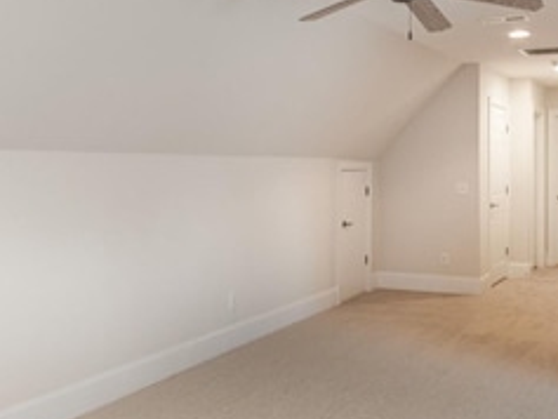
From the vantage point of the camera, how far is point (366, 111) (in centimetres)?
654

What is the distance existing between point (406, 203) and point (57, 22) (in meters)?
5.19

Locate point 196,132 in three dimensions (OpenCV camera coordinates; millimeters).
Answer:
(-557, -551, 4930)

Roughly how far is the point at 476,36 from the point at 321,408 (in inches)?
135

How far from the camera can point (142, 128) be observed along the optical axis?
14.6 ft

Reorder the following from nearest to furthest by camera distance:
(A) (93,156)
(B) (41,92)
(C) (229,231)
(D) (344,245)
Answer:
(B) (41,92)
(A) (93,156)
(C) (229,231)
(D) (344,245)

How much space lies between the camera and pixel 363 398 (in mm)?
4258

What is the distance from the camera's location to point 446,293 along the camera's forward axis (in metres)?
7.47

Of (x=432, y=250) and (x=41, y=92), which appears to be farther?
(x=432, y=250)

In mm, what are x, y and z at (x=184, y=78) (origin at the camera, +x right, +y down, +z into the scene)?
(-556, -811, 4273)

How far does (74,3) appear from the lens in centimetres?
327

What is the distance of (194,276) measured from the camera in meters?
5.19

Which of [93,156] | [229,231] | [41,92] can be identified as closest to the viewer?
[41,92]

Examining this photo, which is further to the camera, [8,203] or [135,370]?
[135,370]

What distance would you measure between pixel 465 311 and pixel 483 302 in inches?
19.3

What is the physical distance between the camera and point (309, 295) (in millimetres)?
6641

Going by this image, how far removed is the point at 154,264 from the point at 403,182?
150 inches

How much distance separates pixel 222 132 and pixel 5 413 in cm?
233

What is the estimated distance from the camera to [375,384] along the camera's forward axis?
4510 mm

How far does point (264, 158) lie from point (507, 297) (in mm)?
3146

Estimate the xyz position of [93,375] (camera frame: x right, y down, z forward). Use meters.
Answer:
(-1.10, 1.00, 4.37)

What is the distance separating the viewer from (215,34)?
412 centimetres

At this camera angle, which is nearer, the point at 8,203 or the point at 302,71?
the point at 8,203
